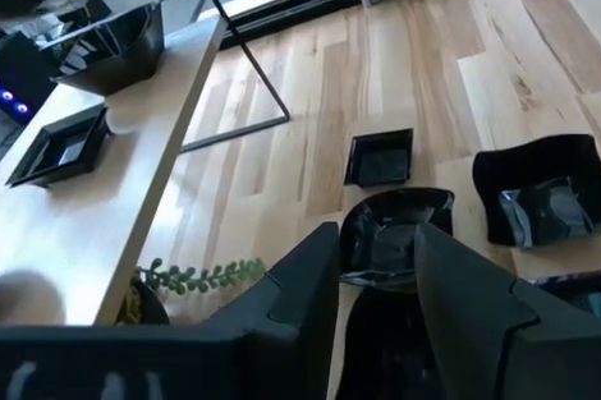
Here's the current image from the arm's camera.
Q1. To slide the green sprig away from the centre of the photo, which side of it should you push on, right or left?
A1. right

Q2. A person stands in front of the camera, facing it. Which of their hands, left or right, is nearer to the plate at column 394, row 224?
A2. left

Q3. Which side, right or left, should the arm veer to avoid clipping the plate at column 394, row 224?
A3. left

